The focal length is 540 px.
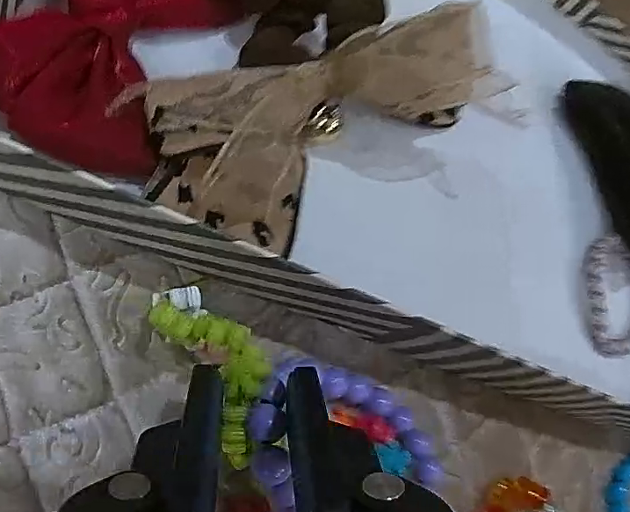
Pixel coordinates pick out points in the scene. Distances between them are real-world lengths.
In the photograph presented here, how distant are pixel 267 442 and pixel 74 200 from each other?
3.16 inches

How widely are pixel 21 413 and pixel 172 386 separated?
43 millimetres

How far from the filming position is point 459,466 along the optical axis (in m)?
0.173

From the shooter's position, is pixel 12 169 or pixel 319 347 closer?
pixel 12 169

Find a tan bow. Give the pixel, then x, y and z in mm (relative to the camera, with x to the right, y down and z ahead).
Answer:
(302, 113), at (-3, -43, 159)

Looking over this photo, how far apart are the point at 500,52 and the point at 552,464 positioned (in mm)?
195

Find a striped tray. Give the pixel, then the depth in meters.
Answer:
[188,231], 0.126 meters

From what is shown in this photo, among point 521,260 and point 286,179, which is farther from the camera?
point 521,260

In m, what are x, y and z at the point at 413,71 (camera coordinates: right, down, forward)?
(0.032, -0.058, 0.164)

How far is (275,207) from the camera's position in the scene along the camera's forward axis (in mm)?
167

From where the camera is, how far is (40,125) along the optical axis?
13.6 centimetres

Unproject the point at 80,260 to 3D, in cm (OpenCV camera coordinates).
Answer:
(-6.6, 0.1, 14.4)

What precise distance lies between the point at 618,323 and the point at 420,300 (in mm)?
118

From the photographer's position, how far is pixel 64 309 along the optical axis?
0.138m

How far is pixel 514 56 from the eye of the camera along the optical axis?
0.259 m

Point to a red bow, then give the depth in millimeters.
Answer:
(91, 42), 145 millimeters

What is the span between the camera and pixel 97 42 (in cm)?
14.7

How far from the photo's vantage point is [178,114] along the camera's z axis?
141mm

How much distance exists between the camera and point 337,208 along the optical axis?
182 millimetres

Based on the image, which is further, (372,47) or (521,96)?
(521,96)
